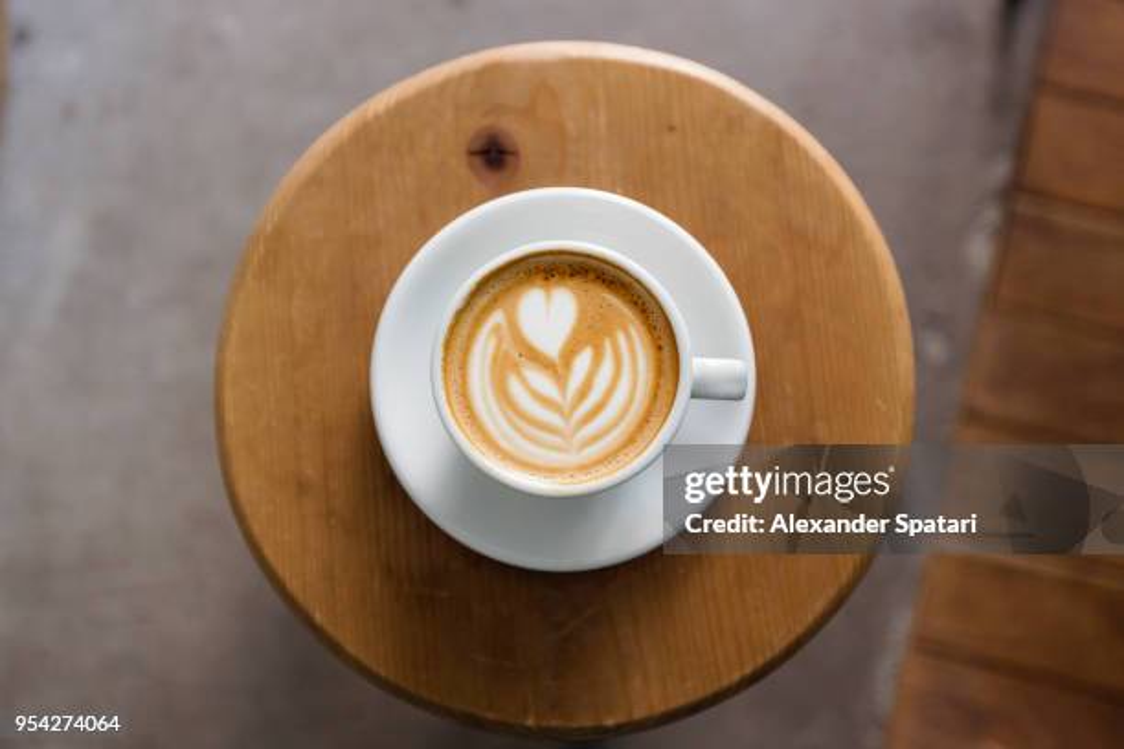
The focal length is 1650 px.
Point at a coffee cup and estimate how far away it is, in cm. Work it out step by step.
Location: (570, 369)
Opposite edges: (434, 362), (746, 377)
Apparent span = sqrt((746 - 434)**2 + (377 - 362)**2) = 312 px
Actual span ~ 11.8 cm
Distance = focal length * actual span / apparent span = 1650 * 11.8 / 312 = 62.4 cm
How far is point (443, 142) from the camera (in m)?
0.678
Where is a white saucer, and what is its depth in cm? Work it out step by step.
Location: (438, 452)
Opposite edges: (467, 544), (629, 202)
Apparent span = sqrt((629 - 467)**2 + (544 - 202)**2) = 378 px
Actual span ~ 14.7 cm
Distance = focal length * actual span / apparent span = 1650 * 14.7 / 378 = 64.2 cm
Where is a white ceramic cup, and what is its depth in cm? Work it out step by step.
Location: (687, 388)
Opposite edges: (434, 384), (746, 369)
Apparent span = sqrt((746 - 434)**2 + (384 - 369)**2) = 312 px
Actual span ~ 11.6 cm
Distance = focal length * actual span / apparent span = 1650 * 11.6 / 312 = 61.3 cm
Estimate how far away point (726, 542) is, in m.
0.663
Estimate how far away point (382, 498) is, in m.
0.668
